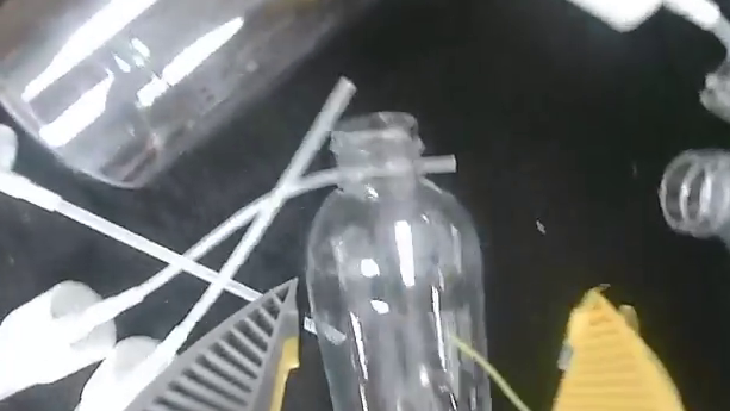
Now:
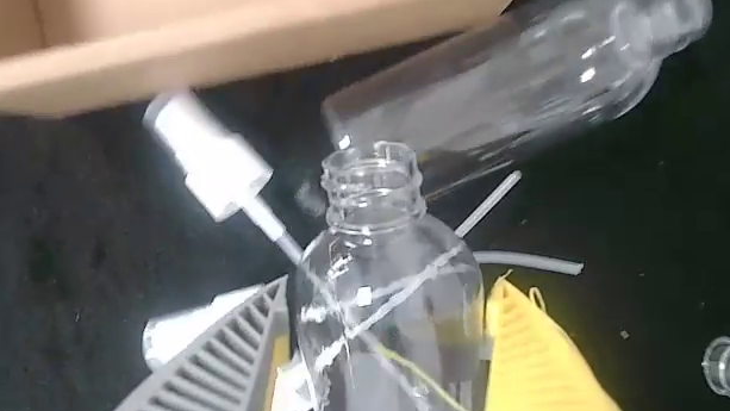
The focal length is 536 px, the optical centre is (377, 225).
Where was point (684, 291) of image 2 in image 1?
[568, 175]
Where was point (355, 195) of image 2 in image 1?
moved
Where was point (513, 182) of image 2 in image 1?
[339, 92]
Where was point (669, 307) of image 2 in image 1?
[555, 199]
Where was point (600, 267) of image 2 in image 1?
[467, 171]
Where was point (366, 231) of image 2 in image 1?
moved
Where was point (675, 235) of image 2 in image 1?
[547, 110]
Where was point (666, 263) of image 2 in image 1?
[542, 148]
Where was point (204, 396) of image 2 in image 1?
on the gripper
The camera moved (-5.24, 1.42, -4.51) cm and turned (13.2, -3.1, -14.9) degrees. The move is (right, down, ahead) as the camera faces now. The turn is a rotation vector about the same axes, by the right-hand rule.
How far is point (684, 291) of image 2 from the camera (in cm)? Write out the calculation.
Same point in image 1: (568, 175)
Lens distortion: small
Corrected for the turn = (568, 175) rotated by (-13.2, 3.1, 14.9) degrees = (595, 355)
Parallax in x = 595 - 684 = -89 px
Pixels from centre = 595 - 377 = 218 px
Depth = (focal length * move right - pixels from centre * move ahead) / parallax = (536 * (-5.24) - 218 * (-4.51)) / (-89) = (-2808.64 - (-983.18)) / (-89) = -1825.46 / (-89) = 20.5 cm
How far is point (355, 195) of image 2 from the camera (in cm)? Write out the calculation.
Same point in image 1: it moved, so can't triangulate
Depth ≈ 11.5 cm
